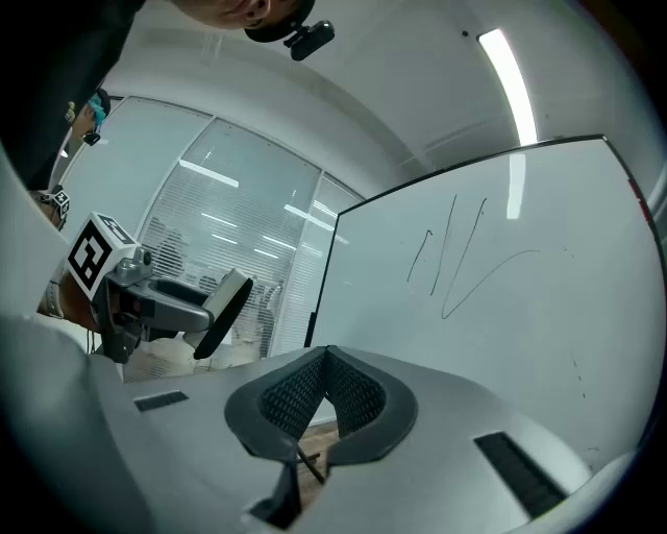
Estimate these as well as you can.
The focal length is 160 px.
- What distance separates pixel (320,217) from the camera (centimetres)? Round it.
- roughly 130 centimetres
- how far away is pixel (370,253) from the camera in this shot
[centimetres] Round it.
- roughly 64 centimetres
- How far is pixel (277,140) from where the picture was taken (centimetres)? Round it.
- roughly 109 centimetres
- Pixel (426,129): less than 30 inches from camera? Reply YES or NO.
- NO
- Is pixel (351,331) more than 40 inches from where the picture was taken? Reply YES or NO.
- NO
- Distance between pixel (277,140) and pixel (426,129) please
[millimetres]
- roughly 1607 millimetres
